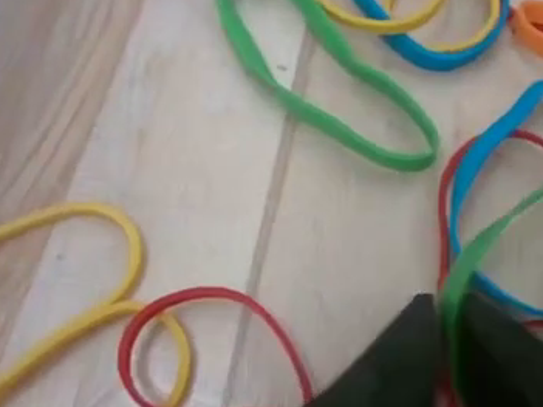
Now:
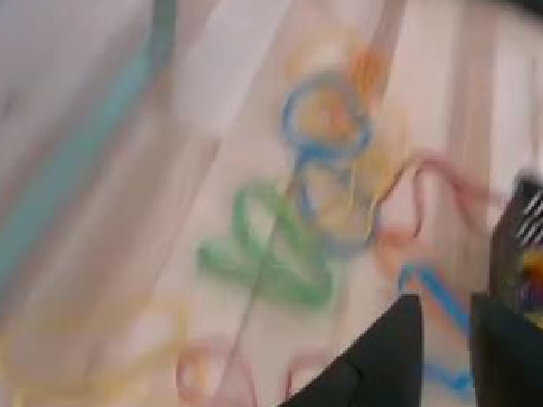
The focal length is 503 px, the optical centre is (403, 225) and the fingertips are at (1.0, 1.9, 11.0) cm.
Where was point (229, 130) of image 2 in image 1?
out of view
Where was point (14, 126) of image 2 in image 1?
out of view
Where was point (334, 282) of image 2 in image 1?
[439, 130]
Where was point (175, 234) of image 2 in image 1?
[105, 78]
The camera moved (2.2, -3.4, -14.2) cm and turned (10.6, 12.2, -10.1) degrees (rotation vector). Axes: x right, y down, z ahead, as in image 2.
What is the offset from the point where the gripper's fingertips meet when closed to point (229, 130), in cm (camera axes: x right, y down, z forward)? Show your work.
Match in image 1: out of view, so can't triangulate
Estimated depth ≈ 29.9 cm
Right of the camera = (x − centre x) × depth ÷ focal length = (229 − 403) × 29.9 ÷ 503 = -10.3 cm
Down from the camera = (y − centre y) × depth ÷ focal length = (130 − 225) × 29.9 ÷ 503 = -5.6 cm
Offset = (right, down, depth) − fingertips = (-10.3, -5.6, 29.9) − (1.0, 1.9, 11.0) = (-11.3, -7.5, 18.9) cm
Between the fingers? no
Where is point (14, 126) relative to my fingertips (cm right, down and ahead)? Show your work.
Match in image 1: out of view, so can't triangulate
Estimated depth ≈ 24.9 cm
Right of the camera ≈ -19.6 cm
Down from the camera ≈ -5.0 cm
Offset = (right, down, depth) − fingertips = (-19.6, -5.0, 24.9) − (1.0, 1.9, 11.0) = (-20.6, -6.9, 13.9) cm
Between the fingers? no
